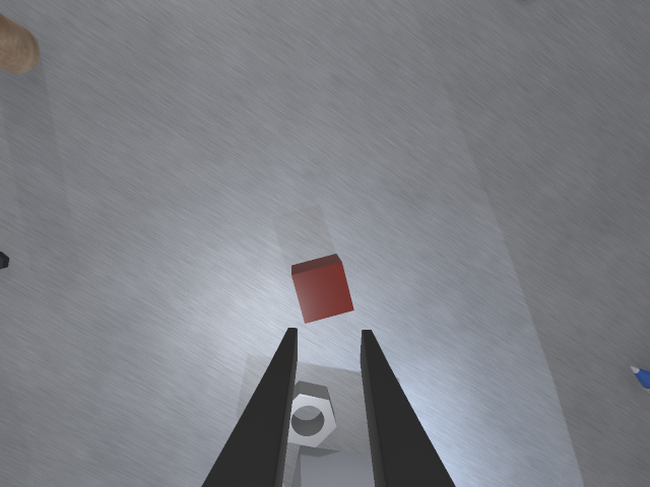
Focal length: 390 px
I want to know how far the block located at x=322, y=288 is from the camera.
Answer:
21.5 centimetres
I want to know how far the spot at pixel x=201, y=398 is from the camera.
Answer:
24.8 centimetres
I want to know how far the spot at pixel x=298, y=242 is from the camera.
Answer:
24.0 centimetres
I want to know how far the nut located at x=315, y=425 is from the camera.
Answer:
24.8 centimetres
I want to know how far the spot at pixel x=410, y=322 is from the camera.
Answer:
25.3 centimetres
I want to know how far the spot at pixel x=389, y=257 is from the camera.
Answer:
24.6 centimetres
